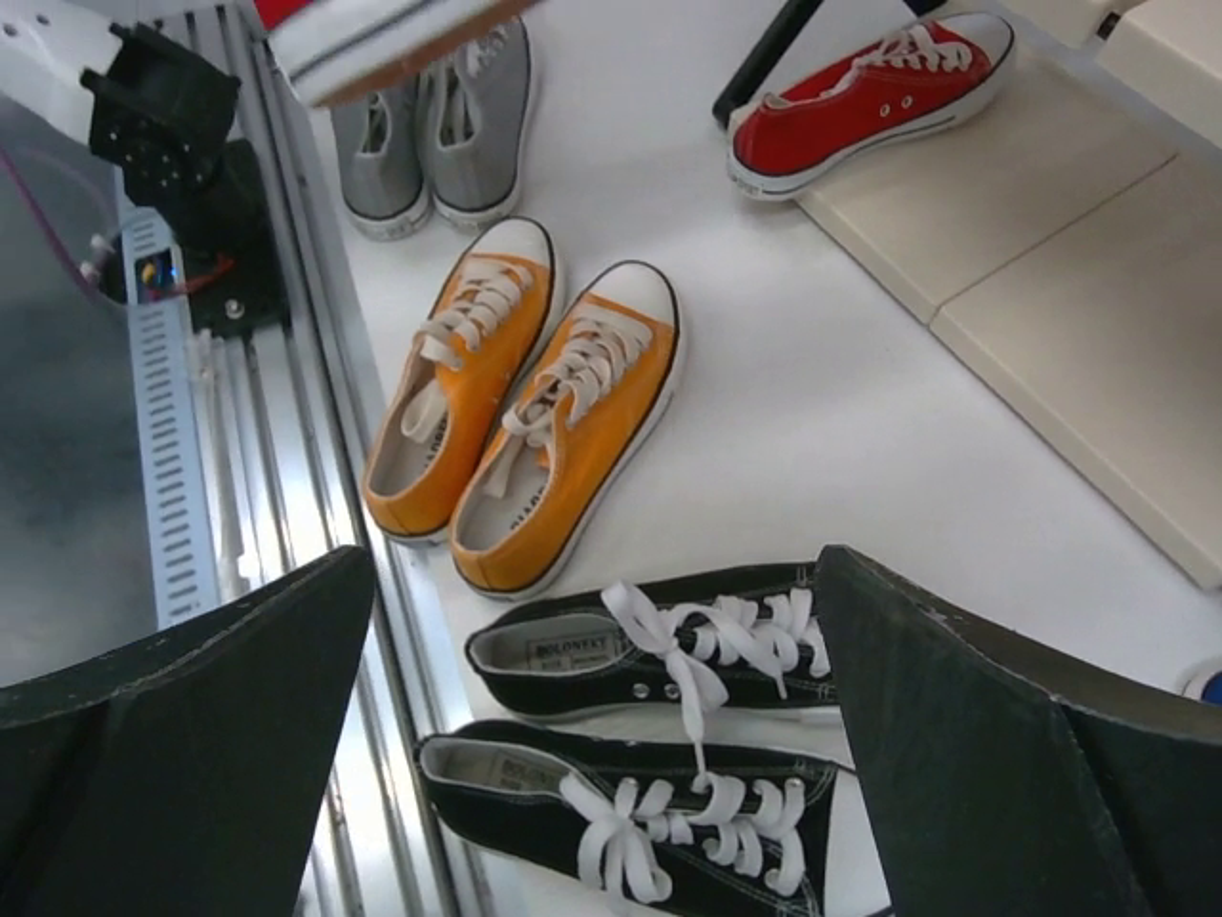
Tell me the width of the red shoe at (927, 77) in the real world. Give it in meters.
0.065 m
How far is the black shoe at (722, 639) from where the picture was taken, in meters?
0.357 m
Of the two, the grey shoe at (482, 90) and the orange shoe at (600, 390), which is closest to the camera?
the orange shoe
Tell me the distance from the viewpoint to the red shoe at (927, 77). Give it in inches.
20.5 in
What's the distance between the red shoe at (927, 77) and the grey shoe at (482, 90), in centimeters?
32.2 cm
